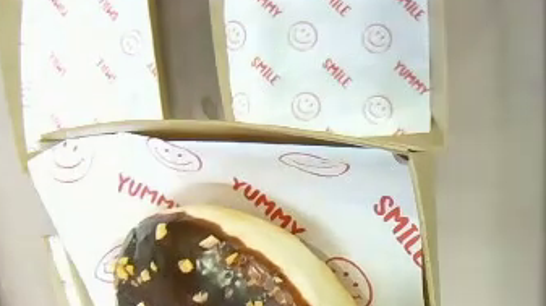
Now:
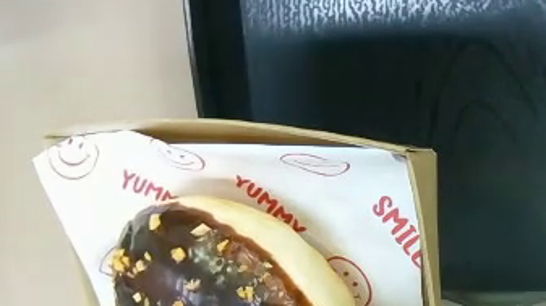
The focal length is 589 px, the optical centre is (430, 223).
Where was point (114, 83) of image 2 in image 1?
[448, 241]
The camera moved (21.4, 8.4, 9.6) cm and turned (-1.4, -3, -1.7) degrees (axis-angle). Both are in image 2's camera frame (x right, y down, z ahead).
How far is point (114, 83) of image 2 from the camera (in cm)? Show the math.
Same point in image 1: (448, 241)
Lens distortion: too large to triangulate
Depth: about 29.7 cm
